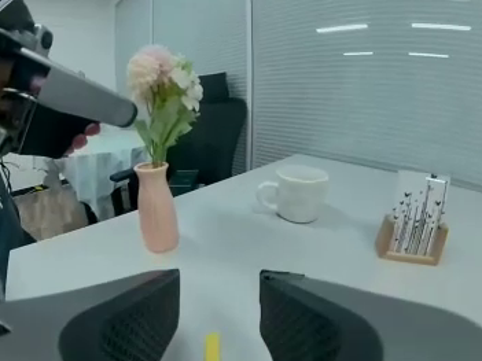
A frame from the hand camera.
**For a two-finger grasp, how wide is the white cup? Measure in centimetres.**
approx. 11.9 centimetres

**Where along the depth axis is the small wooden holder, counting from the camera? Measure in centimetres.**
approx. 26.0 centimetres

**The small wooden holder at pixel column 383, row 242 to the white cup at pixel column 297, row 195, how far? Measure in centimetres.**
approx. 16.2 centimetres

